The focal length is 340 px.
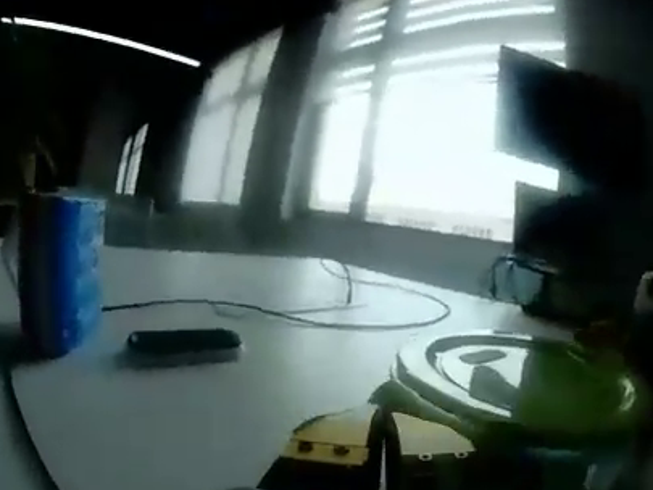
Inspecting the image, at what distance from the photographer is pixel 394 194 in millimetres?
1811

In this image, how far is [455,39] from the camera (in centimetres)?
157.1

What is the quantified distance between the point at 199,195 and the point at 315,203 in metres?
1.97

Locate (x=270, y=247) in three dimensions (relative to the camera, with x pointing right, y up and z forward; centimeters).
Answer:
(-42.7, -1.5, 254.8)

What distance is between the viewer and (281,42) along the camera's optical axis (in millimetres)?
2903

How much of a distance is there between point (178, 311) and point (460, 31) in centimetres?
194.9

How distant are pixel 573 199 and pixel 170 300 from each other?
1.15 m

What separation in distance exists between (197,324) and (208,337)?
0.279ft

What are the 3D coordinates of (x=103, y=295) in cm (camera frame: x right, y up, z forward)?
(-32.8, -6.5, 41.4)

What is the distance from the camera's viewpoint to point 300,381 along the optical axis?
0.29m

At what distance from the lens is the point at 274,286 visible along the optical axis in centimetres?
71.0

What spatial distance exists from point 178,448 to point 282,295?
467 mm

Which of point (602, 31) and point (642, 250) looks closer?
point (642, 250)

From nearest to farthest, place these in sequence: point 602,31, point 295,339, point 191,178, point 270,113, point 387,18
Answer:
1. point 295,339
2. point 602,31
3. point 387,18
4. point 270,113
5. point 191,178

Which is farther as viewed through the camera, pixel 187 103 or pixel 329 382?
pixel 187 103

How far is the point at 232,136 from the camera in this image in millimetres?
3242

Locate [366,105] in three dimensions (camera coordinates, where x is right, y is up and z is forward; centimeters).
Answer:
(22.5, 88.2, 201.9)

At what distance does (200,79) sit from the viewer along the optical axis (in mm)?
4317

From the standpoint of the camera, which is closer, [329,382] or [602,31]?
[329,382]

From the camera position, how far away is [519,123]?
83.5 centimetres

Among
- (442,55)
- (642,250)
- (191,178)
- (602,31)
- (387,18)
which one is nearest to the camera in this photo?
(642,250)

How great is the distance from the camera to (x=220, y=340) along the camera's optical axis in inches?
12.39

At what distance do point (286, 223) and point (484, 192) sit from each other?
1437mm
